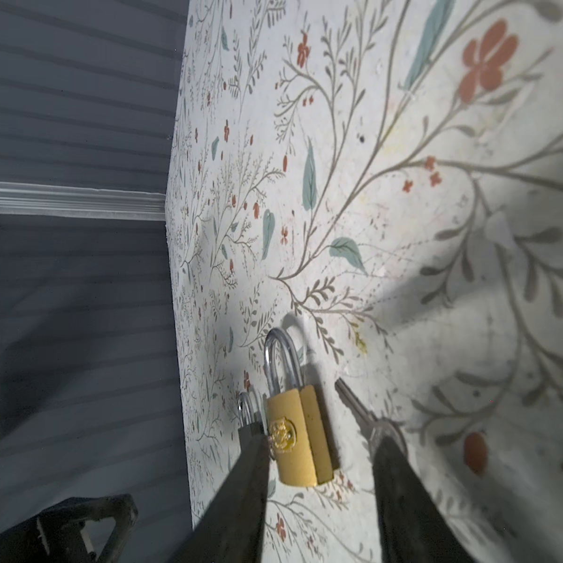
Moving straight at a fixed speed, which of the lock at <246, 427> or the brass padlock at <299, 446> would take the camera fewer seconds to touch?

the brass padlock

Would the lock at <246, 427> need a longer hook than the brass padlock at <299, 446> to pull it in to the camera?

yes

